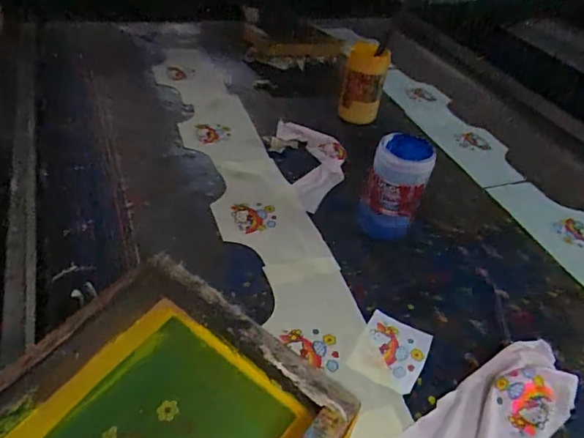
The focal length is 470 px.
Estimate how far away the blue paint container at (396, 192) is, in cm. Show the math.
Opposite edges: (410, 134), (375, 238)
Physical span ≈ 18.9 cm
Apparent span = sqrt((410 - 375)^2 + (238 - 134)^2) = 110 px
Distance from the camera = focal length * physical span / apparent span = 470 * 18.9 / 110 = 80.8 cm
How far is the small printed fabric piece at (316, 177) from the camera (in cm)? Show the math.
Opposite edges: (281, 119), (313, 214)
Physical span ≈ 20.9 cm
Apparent span = sqrt((313 - 281)^2 + (214 - 119)^2) = 100 px
Distance from the camera = focal length * physical span / apparent span = 470 * 20.9 / 100 = 98.2 cm
